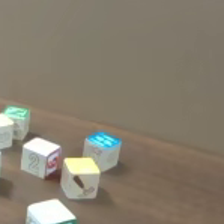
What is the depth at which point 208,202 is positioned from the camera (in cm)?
52.1

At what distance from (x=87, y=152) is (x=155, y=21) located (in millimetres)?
184

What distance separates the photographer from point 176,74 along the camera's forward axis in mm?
621

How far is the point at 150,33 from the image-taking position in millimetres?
612

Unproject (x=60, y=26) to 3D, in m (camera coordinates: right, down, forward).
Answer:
(-0.068, -0.112, 0.639)

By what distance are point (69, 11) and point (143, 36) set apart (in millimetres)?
100

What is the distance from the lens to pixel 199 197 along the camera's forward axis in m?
0.527

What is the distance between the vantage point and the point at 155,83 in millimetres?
632

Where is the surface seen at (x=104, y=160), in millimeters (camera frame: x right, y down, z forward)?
(-10, 53, 538)

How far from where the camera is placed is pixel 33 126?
0.621 metres

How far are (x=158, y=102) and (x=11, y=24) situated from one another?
22.3 cm

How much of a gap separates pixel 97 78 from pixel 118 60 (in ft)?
0.125

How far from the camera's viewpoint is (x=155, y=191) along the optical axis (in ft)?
1.709

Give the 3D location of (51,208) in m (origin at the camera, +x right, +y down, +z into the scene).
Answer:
(-0.051, 0.081, 0.405)

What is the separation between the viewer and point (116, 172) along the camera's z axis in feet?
1.787

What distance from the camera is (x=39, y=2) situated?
2.084 ft
